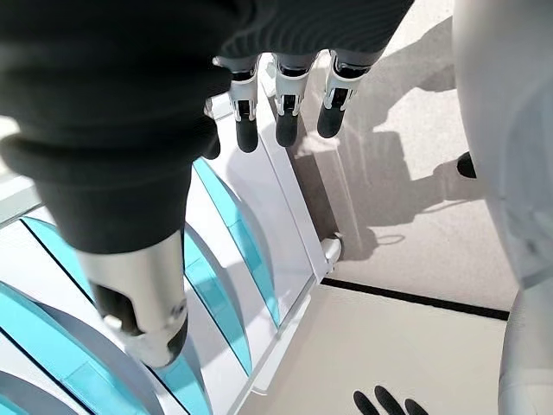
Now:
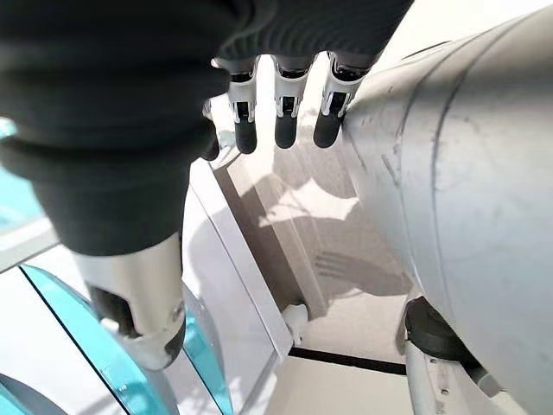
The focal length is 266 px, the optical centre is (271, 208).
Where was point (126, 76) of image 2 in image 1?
on the gripper
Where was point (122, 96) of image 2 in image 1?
on the gripper
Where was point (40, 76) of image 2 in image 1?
on the gripper
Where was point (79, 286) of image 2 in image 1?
hidden
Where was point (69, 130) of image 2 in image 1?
on the gripper
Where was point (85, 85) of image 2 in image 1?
on the gripper
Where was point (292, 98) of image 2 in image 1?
on the gripper
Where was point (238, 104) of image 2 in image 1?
on the gripper
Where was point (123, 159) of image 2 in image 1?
on the gripper
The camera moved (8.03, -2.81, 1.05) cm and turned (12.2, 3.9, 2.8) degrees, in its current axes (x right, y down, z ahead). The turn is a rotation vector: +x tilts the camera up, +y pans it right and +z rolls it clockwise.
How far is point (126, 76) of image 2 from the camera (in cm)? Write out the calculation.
Same point in image 1: it moves with the camera, so can't triangulate
Depth ≈ 4.2 cm
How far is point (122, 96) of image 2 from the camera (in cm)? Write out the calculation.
Same point in image 1: it moves with the camera, so can't triangulate
Depth ≈ 4.3 cm
